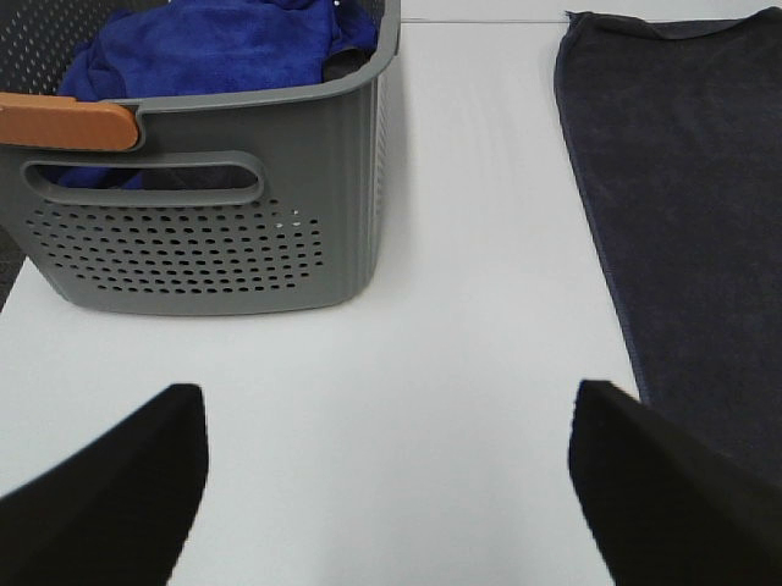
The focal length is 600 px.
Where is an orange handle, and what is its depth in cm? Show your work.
Location: (67, 122)
Edge pixels: (67, 150), (70, 98)
Size in the image = sqrt((70 - 67)**2 + (150 - 98)**2) = 52 px
Physical size ~ 2.6 cm
Distance = focal length * physical size / size in the image = 600 * 2.6 / 52 = 30.0 cm
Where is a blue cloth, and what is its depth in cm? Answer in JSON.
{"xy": [209, 50], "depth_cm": 45.9}
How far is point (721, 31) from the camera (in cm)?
68.1
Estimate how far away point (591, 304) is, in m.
0.444
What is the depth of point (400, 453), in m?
0.372
